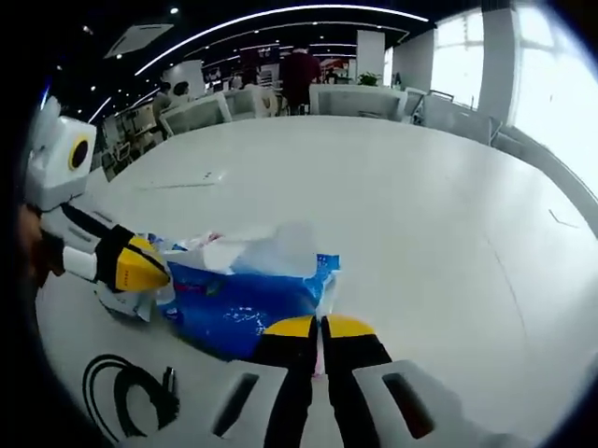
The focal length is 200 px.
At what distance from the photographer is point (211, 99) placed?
0.78 meters

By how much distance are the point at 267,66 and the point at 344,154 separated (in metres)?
3.29

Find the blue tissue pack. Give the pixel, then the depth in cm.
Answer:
(245,303), 11.7 cm

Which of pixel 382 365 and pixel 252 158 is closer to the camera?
pixel 382 365

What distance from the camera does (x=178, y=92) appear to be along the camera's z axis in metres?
2.08

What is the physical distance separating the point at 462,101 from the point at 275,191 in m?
3.76

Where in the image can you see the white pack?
[126, 301]

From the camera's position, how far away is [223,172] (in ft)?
1.24

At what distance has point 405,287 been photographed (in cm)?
18.1

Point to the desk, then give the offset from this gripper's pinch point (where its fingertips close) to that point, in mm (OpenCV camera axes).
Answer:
(374, 177), offset (95, -146, 214)

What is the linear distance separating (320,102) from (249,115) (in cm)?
169.3

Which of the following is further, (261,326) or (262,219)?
(262,219)

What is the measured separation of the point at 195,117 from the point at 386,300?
1.21 meters

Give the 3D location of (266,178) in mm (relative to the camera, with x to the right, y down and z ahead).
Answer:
(-89, -89, 344)

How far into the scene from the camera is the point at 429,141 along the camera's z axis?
22.16 inches

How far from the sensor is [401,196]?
0.30 m

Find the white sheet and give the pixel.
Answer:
[266,252]

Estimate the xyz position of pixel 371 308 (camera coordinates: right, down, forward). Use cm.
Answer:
(5.1, 7.5, 16.7)

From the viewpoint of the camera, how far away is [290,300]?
114 millimetres

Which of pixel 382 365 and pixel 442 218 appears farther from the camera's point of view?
pixel 442 218

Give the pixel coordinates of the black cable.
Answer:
[126, 397]

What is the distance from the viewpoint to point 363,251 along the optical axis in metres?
0.22
